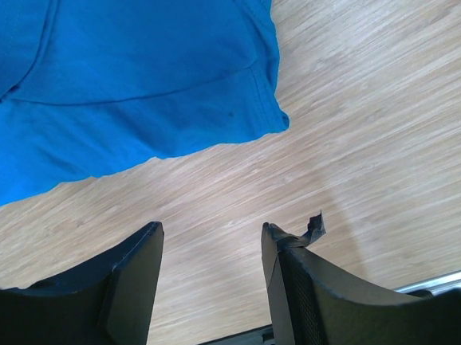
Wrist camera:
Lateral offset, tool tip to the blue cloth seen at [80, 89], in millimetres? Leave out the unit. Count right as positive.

-76

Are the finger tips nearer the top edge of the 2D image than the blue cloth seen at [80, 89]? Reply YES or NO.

NO

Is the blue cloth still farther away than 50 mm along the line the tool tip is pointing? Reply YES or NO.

YES

